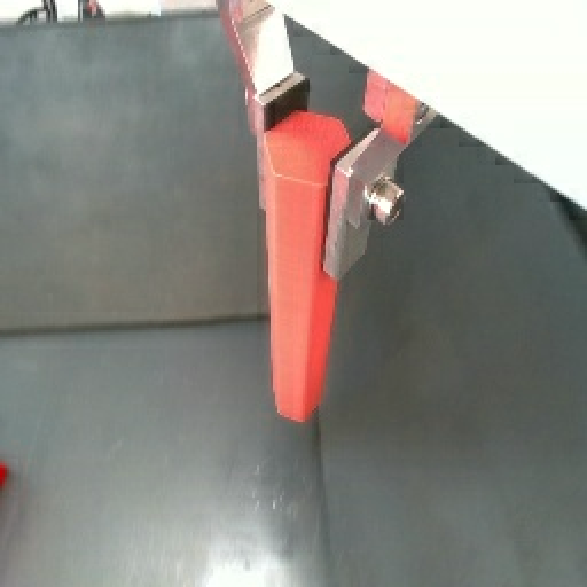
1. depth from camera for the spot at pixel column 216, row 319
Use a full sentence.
Relative to the camera, the spot at pixel column 216, row 319 sits at a depth of 0.355 metres.
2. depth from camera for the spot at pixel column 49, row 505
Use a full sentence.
Relative to the camera, the spot at pixel column 49, row 505 sits at a depth of 0.283 metres.
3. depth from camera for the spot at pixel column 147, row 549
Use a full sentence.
Relative to the camera, the spot at pixel column 147, row 549 sits at a depth of 0.267 metres.
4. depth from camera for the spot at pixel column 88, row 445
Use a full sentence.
Relative to the camera, the spot at pixel column 88, row 445 sits at a depth of 0.304 metres.
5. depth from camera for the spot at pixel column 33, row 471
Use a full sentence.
Relative to the camera, the spot at pixel column 33, row 471 sits at a depth of 0.295 metres.
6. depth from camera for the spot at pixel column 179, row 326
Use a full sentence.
Relative to the camera, the spot at pixel column 179, row 326 sits at a depth of 0.357 metres.
